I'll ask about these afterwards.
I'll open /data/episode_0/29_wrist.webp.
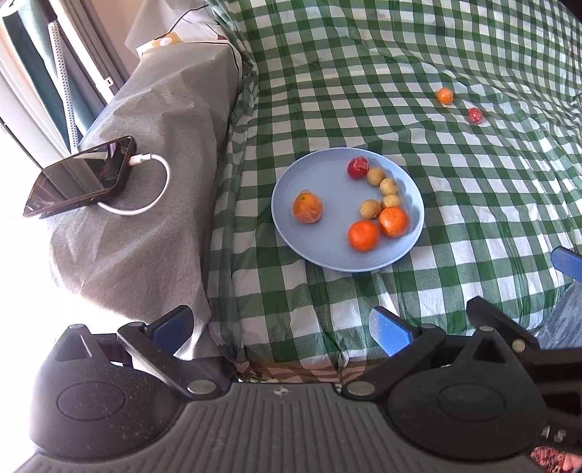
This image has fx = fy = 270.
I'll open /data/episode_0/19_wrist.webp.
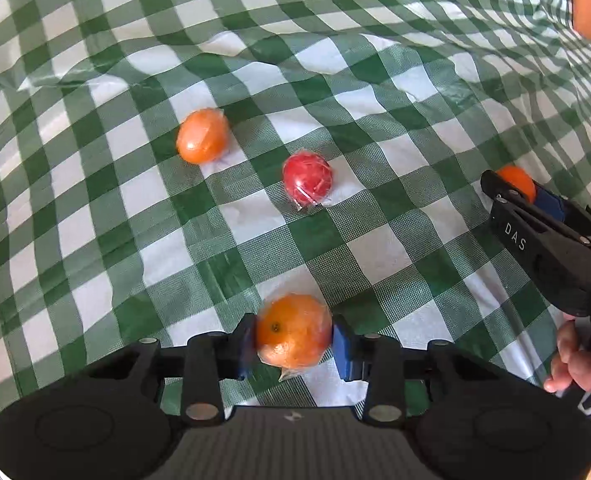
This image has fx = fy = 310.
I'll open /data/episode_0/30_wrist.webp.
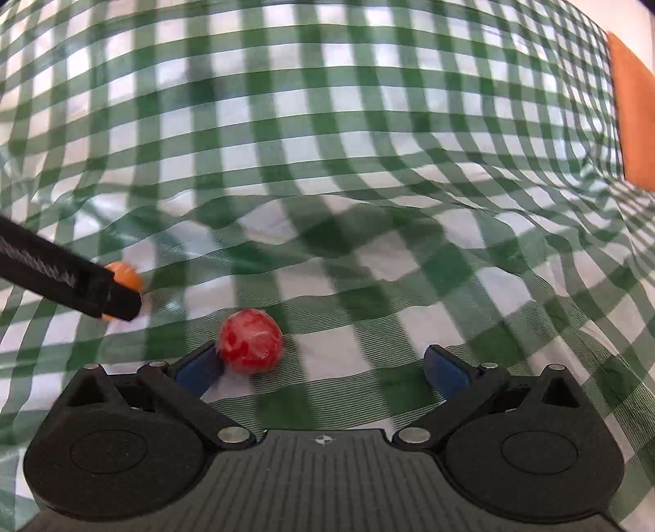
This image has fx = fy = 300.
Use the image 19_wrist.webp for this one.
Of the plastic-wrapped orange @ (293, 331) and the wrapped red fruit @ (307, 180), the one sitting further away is the wrapped red fruit.
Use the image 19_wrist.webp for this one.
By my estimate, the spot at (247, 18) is 23 centimetres from the camera.
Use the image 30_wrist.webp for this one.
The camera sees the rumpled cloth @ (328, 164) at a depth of 29 centimetres.
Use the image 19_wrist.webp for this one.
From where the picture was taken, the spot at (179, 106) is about 22 centimetres away.
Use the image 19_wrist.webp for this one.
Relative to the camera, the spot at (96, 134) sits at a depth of 21 centimetres.
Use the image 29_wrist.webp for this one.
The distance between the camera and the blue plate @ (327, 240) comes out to 33 centimetres.
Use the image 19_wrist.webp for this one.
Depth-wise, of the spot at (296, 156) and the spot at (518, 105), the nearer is the spot at (296, 156).
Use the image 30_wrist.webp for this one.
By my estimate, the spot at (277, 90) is 28 centimetres from the camera.
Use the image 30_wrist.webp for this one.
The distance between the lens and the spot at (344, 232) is 20 centimetres.
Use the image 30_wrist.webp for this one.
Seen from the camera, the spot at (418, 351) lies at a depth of 15 centimetres.
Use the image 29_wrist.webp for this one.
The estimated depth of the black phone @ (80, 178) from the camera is 22 centimetres.
